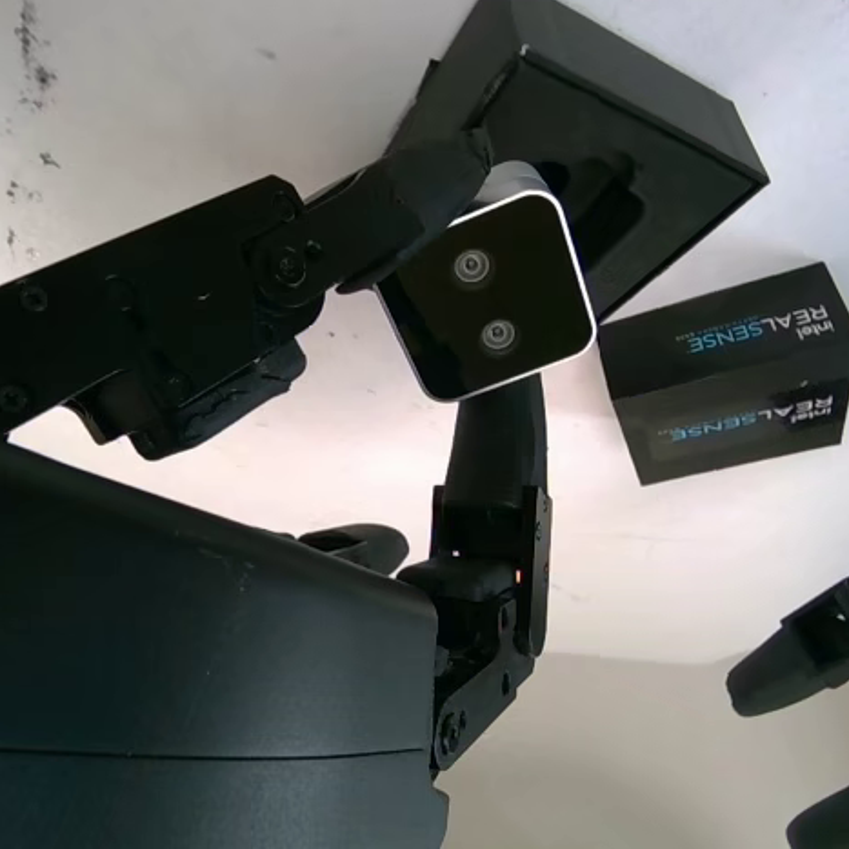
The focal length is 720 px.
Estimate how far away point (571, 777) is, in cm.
110.3
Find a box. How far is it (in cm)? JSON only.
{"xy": [604, 122], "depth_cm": 17.6}
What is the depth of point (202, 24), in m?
0.189
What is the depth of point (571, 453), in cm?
41.0
